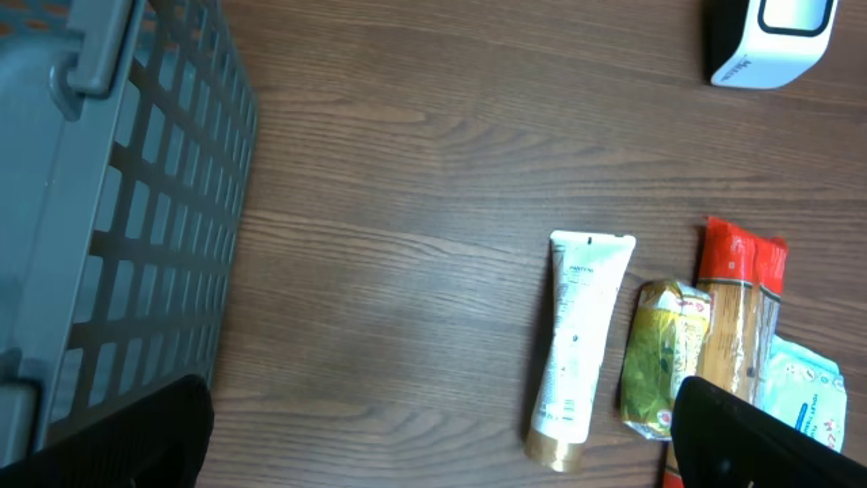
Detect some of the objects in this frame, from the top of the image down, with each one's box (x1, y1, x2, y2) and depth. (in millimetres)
gray plastic basket: [0, 0, 257, 466], 179 mm
white electronic device: [709, 0, 839, 89], 416 mm
red spaghetti package: [664, 217, 788, 488], 400 mm
white tube: [527, 230, 635, 470], 391 mm
yellow green food packet: [620, 281, 711, 441], 385 mm
light blue packet: [757, 336, 847, 453], 408 mm

